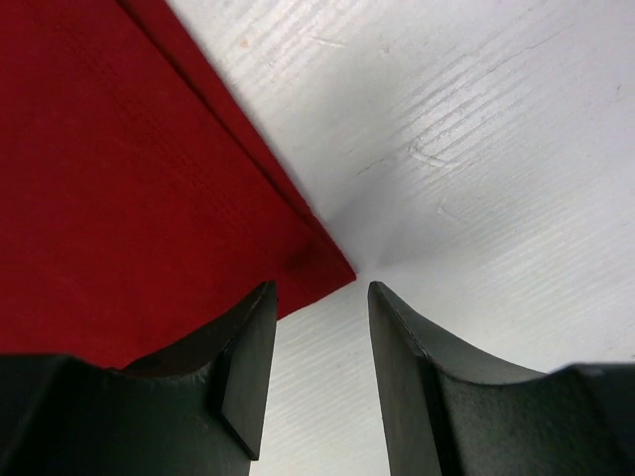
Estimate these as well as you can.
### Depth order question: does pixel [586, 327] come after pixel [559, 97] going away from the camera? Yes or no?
Yes

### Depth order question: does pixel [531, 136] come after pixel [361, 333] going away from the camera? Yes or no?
No

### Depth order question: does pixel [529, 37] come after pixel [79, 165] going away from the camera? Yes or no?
No

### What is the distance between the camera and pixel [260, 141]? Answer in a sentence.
It's about 14.1 cm away.

